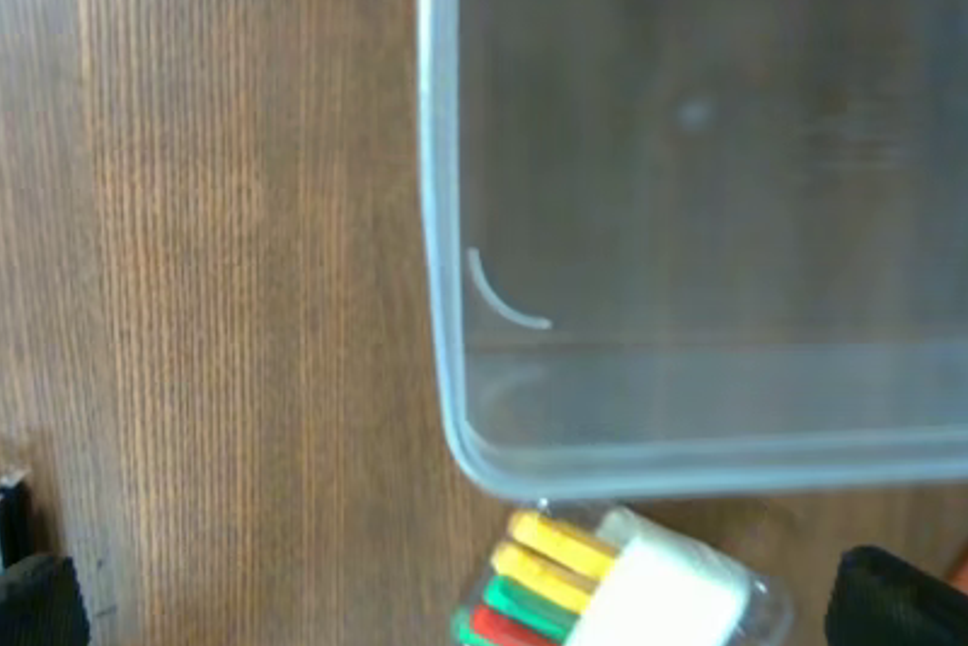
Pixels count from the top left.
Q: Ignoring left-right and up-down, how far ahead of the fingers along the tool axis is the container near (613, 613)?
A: The container near (613, 613) is 127 mm ahead.
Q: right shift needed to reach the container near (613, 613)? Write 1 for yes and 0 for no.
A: 1
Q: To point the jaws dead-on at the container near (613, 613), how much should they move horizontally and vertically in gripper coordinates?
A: You'd move 52 mm right and 138 mm down.
